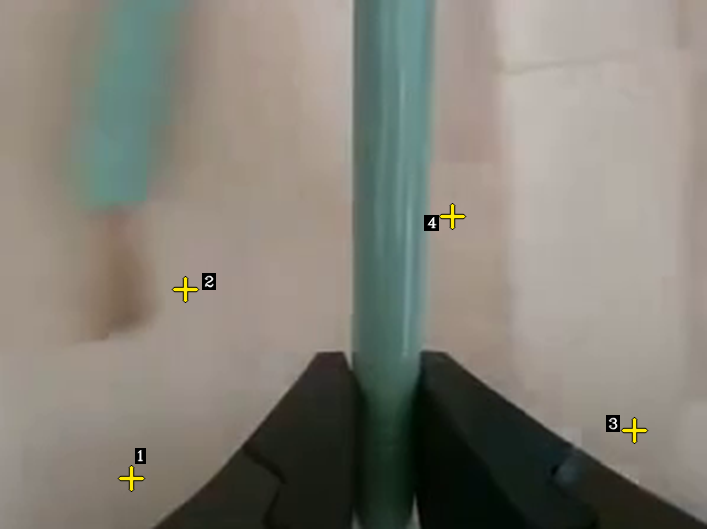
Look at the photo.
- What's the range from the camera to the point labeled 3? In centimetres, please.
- 20.5 centimeters
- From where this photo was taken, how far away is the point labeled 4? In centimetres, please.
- 18.1 centimeters
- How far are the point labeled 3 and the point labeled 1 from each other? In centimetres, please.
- 13.1 centimeters
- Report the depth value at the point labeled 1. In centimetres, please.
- 18.9 centimeters
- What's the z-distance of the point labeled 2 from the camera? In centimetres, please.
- 17.7 centimeters
